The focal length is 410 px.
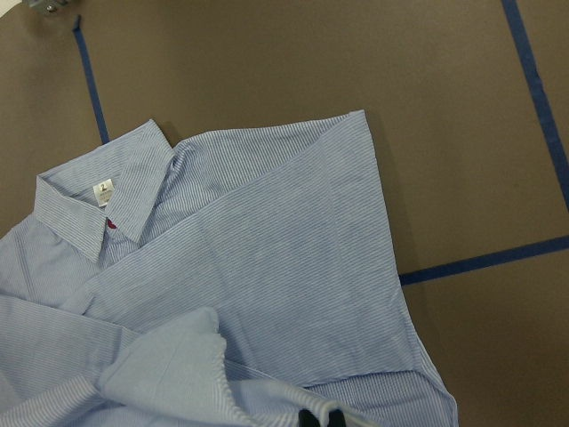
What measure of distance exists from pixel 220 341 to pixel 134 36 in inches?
12.81

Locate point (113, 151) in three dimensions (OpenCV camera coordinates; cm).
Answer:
(-18.0, -6.3, 43.0)

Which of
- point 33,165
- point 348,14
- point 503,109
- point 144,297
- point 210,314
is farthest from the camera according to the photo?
point 33,165

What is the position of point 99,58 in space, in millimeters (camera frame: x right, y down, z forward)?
(-199, -165, 439)

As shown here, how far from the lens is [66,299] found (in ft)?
1.492

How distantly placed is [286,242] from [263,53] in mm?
177

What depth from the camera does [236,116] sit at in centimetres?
39.3

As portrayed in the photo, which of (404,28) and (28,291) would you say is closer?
(404,28)

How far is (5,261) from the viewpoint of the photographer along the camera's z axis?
1.581ft

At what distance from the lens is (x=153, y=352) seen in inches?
12.29

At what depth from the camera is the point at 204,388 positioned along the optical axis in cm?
24.5

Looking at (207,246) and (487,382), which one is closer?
(487,382)

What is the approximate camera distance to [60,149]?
457mm

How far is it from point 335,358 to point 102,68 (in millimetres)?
378

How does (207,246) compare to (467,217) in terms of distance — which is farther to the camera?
(207,246)

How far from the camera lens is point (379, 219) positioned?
0.347 m

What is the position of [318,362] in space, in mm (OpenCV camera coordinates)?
(29, 134, 367)

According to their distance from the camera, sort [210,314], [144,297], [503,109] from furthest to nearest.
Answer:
[144,297] > [210,314] > [503,109]

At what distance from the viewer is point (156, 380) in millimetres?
283

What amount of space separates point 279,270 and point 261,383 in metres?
0.172

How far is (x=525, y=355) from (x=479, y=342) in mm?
34

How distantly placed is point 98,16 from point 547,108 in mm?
440

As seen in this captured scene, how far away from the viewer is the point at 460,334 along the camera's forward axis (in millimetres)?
338
